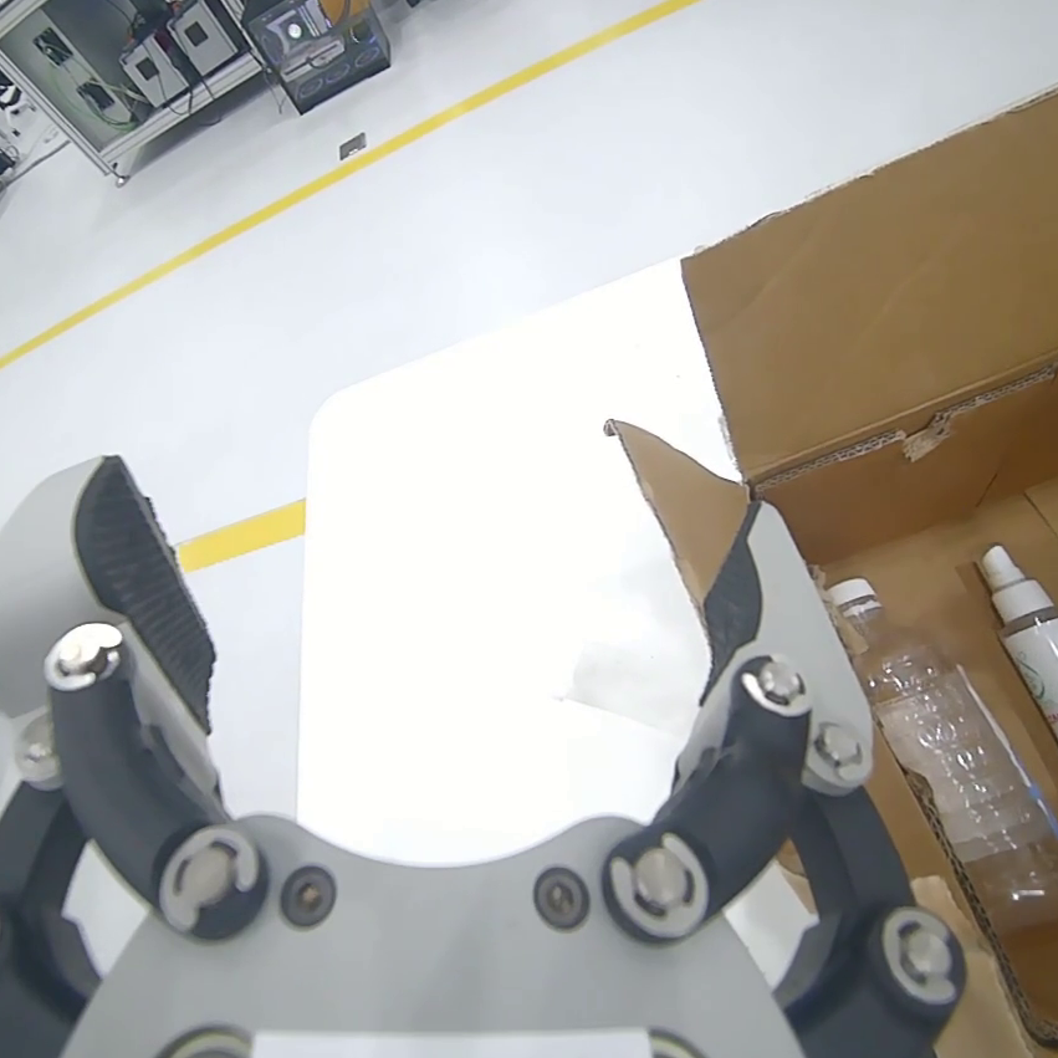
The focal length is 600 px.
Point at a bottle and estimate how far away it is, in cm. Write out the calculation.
Location: (935, 725)
Endpoints: (852, 579), (1051, 919)
Size in the image = sqrt((1051 - 852)^2 + (919 - 579)^2) = 394 px
Actual size ≈ 19.7 cm
Distance from the camera = focal length * actual size / size in the image = 600 * 19.7 / 394 = 30.0 cm
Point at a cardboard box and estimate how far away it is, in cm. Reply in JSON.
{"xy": [1006, 333], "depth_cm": 25.5}
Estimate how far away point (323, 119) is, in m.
2.486
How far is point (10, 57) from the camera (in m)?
2.653
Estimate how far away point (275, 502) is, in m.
1.530
